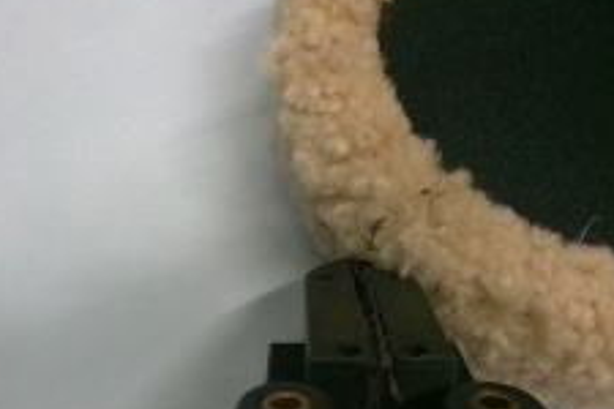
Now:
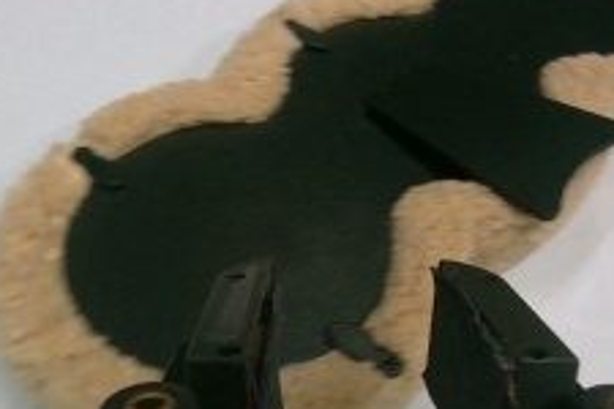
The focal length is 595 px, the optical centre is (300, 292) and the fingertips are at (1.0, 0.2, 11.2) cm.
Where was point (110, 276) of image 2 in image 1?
[445, 94]
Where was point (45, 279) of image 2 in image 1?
[371, 78]
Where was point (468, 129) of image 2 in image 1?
out of view
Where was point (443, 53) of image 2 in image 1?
out of view
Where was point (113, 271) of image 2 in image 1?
[448, 90]
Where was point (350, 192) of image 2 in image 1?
out of view
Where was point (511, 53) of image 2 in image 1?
out of view
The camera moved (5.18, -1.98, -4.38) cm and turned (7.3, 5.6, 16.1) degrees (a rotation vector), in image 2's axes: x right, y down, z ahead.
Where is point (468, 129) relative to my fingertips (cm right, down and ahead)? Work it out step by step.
In image 1: out of view, so can't triangulate
Estimated depth ≈ 18.3 cm
Right of the camera = (x - centre x) × depth / focal length = (468 - 300) × 18.3 / 595 = 5.2 cm
Down from the camera = (y - centre y) × depth / focal length = (129 - 292) × 18.3 / 595 = -5.0 cm
From the fingertips = (right, down, depth) - fingertips = (5.2, -5.0, 18.3) - (1.0, 0.2, 11.2) = (4.2, -5.2, 7.1) cm
Between the fingers? no
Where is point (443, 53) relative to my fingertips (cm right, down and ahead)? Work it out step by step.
In image 1: out of view, so can't triangulate
Estimated depth ≈ 21.1 cm
Right of the camera = (x - centre x) × depth / focal length = (443 - 300) × 21.1 / 595 = 5.1 cm
Down from the camera = (y - centre y) × depth / focal length = (53 - 292) × 21.1 / 595 = -8.5 cm
From the fingertips = (right, down, depth) - fingertips = (5.1, -8.5, 21.1) - (1.0, 0.2, 11.2) = (4.1, -8.7, 9.9) cm
Between the fingers? no
